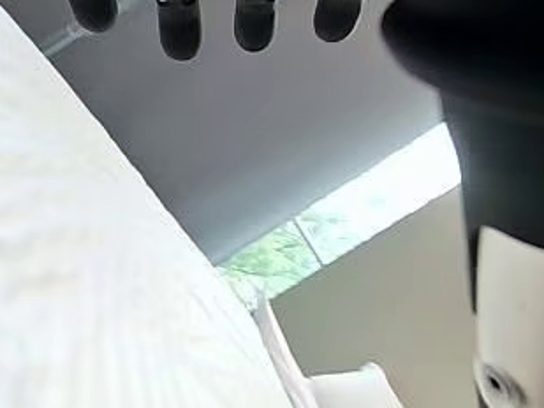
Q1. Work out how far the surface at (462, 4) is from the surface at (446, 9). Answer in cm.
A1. 0.2 centimetres

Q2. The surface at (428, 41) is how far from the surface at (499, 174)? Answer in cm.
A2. 1.9 centimetres

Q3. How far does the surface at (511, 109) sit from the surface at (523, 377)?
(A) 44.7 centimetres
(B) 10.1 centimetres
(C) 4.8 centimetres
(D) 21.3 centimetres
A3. C

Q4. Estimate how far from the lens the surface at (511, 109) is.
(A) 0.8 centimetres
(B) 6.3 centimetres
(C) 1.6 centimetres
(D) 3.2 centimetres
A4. B

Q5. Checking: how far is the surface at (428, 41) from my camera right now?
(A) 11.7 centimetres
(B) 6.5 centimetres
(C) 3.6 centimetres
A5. B

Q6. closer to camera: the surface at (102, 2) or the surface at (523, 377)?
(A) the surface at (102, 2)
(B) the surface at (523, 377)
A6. B

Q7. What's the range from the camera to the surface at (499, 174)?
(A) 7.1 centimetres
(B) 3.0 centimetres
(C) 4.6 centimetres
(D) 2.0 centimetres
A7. A

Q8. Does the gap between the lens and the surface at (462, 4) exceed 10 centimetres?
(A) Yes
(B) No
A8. B

